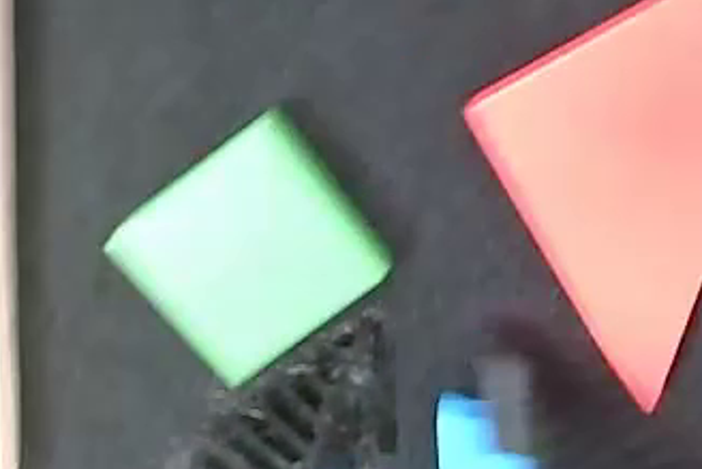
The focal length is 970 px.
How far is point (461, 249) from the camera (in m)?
0.181
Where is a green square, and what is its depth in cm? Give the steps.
Position in the image: (247, 245)
Opposite edges: (164, 318), (336, 186)
Apparent size = sqrt((336 - 164)^2 + (318 - 186)^2) = 217 px
Actual size ≈ 3.9 cm
Depth = focal length * actual size / apparent size = 970 * 3.9 / 217 = 17.4 cm
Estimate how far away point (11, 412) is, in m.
0.188
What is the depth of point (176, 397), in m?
0.189
